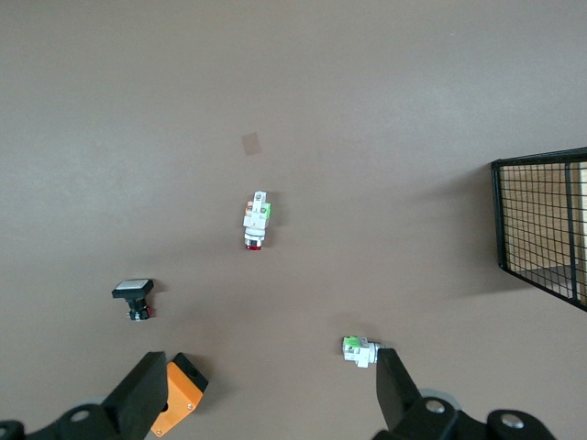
the spot at [492, 70] distance from viewpoint (millimetres):
479
camera depth of the spot at [227, 142] (millimetres):
514
the spot at [243, 221] distance from viewpoint (millimetres):
530
distance from the spot at [168, 410] to the spot at [503, 397] (millimetres):
509
camera depth of the spot at [184, 131] (millimetres):
515
measured depth of the spot at [503, 397] (millimetres):
547
